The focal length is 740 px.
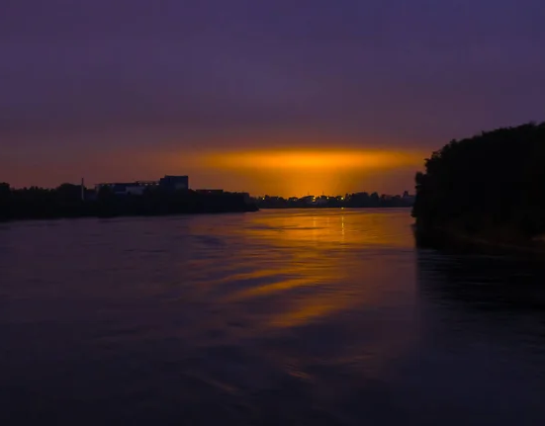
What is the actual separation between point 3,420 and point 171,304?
11079 millimetres

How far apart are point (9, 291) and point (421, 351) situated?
15.8m

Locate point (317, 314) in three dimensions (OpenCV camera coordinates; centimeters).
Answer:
(115, 263, 1917)

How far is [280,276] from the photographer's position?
95.3 feet

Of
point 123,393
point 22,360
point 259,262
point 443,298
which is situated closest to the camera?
point 123,393

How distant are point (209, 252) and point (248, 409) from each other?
105ft

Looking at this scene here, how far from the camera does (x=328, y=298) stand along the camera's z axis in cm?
2247

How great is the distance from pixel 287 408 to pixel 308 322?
735cm

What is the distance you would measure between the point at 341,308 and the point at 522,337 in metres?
5.55

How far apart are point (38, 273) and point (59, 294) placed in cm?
803

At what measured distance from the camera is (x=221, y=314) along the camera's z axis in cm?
1935

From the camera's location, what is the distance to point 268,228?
79.0m

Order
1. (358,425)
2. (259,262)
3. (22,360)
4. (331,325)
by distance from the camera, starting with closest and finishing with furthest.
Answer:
(358,425), (22,360), (331,325), (259,262)

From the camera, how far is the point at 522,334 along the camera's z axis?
1617 centimetres

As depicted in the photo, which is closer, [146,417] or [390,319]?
[146,417]

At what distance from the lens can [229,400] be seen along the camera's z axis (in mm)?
11077

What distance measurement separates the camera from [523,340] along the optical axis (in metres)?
15.5

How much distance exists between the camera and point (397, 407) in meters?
10.6

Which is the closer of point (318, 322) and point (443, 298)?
point (318, 322)

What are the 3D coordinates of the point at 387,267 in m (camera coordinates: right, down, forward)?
(5.05, 2.40, 32.63)

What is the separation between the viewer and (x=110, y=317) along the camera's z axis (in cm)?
1897

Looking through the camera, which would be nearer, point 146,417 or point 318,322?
point 146,417

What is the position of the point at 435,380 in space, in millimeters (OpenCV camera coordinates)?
(2689, 2755, 12214)
